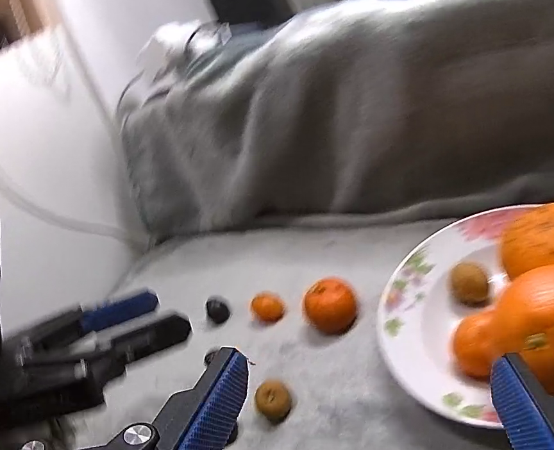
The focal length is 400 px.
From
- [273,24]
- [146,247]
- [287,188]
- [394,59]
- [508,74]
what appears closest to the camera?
[508,74]

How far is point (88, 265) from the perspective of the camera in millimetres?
538

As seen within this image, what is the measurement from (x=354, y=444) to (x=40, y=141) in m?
0.536

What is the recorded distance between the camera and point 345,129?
1.187 feet

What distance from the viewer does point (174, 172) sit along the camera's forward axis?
1.719 feet

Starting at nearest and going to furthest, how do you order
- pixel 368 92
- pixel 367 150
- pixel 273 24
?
pixel 368 92 < pixel 367 150 < pixel 273 24

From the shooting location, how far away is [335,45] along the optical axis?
315mm

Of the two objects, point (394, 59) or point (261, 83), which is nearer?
point (394, 59)

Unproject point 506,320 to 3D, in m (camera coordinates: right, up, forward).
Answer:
(0.094, -0.039, 0.140)

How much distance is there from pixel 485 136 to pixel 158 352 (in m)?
0.286

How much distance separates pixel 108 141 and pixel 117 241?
154 mm

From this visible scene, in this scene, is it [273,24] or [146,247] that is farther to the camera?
[273,24]

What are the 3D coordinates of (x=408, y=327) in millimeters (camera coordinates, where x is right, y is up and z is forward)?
(81, -64, 230)

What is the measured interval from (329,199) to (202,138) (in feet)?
0.551

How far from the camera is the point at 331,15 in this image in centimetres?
32.1

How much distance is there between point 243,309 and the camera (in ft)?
1.216

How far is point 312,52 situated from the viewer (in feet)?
1.080

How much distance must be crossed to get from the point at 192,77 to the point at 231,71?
52 millimetres

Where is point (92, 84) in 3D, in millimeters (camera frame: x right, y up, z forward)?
(-296, 215, 539)

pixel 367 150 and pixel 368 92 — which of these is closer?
pixel 368 92

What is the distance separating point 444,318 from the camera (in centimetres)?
23.9

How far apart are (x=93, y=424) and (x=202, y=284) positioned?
0.200 metres

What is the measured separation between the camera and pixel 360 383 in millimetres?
238
